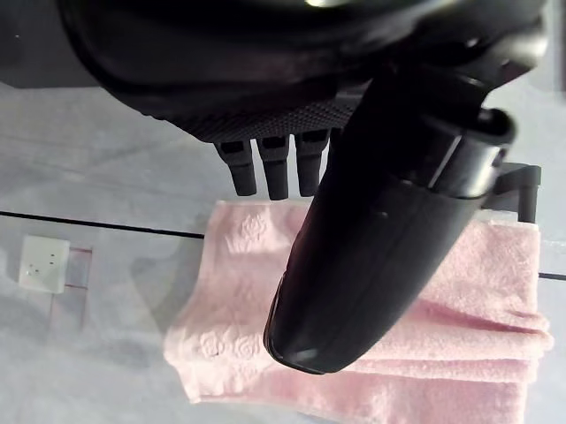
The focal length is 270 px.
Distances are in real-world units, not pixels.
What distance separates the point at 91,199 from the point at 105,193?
27 mm

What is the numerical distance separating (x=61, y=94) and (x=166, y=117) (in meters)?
0.558

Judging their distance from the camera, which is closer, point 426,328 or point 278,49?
point 278,49

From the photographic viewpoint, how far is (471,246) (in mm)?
249

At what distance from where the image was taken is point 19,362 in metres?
0.415

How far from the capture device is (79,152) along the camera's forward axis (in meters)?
0.436

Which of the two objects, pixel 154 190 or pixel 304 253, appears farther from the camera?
pixel 154 190

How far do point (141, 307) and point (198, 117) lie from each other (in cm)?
40.5

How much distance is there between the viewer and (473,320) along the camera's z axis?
23.4 centimetres

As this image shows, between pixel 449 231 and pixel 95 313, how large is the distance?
0.495 m

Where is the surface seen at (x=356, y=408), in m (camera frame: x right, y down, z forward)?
(0.063, 0.186, 0.267)

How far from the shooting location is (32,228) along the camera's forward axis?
43.8 centimetres

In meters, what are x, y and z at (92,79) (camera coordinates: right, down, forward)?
(-0.300, -0.212, 0.401)

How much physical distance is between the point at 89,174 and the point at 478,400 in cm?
57.4

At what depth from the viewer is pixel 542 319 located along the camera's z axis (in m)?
0.228

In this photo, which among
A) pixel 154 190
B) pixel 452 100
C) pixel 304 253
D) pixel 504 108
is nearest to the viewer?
pixel 452 100

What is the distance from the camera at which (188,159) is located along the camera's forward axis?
0.401 metres

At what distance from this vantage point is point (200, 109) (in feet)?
0.211

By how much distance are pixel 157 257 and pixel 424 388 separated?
0.366 metres

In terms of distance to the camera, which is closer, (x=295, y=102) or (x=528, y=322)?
(x=295, y=102)

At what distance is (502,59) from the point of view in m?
0.046

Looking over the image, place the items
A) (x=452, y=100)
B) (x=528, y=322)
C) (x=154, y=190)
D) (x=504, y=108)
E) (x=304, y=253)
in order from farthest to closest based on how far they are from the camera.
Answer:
(x=154, y=190) > (x=504, y=108) > (x=528, y=322) > (x=304, y=253) > (x=452, y=100)

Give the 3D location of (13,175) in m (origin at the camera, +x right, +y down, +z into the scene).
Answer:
(-0.477, -0.078, 0.455)
